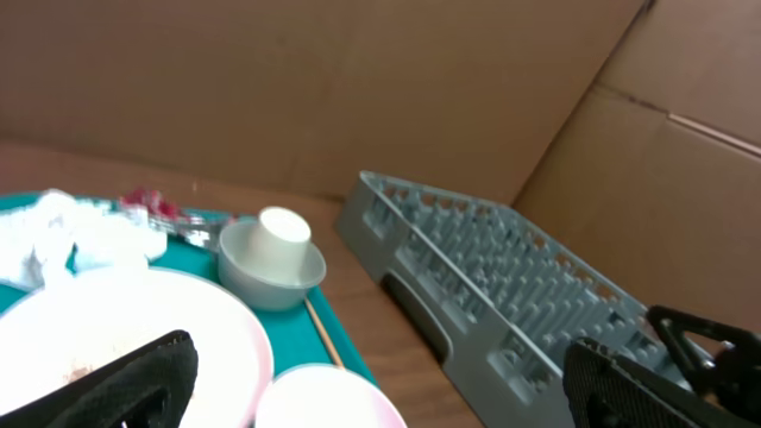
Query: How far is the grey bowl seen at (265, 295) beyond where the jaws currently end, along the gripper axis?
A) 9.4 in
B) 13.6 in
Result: A
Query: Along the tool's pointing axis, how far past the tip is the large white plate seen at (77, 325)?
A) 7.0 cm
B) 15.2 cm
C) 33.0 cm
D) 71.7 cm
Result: B
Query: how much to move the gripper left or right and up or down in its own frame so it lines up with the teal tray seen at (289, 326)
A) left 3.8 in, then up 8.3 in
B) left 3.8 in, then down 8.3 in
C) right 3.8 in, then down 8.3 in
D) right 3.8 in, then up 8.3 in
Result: B
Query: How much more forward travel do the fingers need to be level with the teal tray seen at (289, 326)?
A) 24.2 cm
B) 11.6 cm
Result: A
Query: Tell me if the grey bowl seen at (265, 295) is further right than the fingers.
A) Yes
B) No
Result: B
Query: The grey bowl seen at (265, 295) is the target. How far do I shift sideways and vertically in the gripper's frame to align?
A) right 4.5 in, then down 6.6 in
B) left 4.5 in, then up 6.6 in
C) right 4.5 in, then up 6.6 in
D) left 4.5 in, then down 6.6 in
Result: D
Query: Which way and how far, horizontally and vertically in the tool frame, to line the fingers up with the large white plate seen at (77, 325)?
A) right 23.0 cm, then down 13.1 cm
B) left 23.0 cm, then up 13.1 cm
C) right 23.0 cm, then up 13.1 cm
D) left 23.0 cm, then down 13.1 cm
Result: D
